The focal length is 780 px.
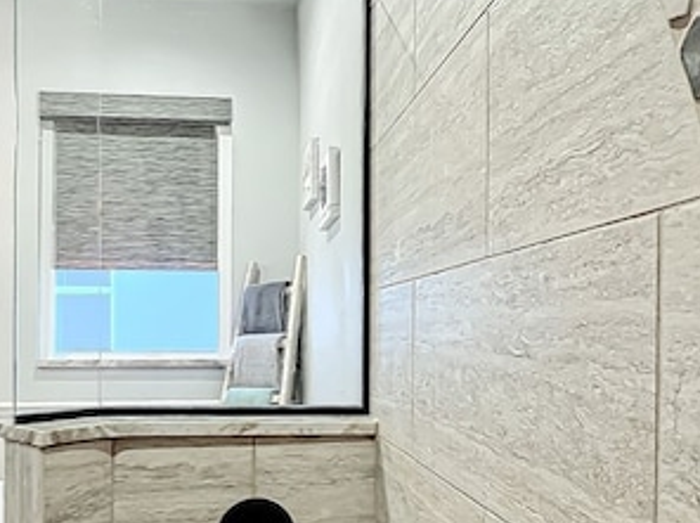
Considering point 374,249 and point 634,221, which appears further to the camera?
point 374,249

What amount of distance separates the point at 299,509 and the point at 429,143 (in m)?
0.83

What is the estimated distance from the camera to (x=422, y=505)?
4.21ft

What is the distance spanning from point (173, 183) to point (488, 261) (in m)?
1.12

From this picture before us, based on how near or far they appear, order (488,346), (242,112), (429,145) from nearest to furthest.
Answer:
(488,346) < (429,145) < (242,112)

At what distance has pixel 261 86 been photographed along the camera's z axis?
81.2 inches

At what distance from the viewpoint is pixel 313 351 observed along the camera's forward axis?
1967 mm

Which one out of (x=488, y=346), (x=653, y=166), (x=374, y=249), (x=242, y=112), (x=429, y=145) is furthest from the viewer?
(x=242, y=112)

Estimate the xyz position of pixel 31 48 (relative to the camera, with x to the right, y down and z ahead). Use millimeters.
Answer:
(-798, -529, 1924)

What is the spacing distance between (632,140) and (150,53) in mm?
1556

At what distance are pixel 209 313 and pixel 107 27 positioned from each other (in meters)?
0.75

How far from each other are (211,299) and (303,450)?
0.47m

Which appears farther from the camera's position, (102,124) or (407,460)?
(102,124)

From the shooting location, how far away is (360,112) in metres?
1.87

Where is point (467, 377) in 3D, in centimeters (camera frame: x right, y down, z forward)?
(16, 16, 108)

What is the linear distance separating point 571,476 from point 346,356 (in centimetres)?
113

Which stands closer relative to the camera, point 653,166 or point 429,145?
point 653,166

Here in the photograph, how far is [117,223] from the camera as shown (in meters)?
1.89

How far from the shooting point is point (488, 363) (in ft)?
3.23

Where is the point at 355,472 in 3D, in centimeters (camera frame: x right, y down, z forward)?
(1, 46, 166)

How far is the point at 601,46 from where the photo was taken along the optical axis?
0.71 meters

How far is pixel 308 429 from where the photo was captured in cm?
165

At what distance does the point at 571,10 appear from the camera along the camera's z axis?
30.1 inches
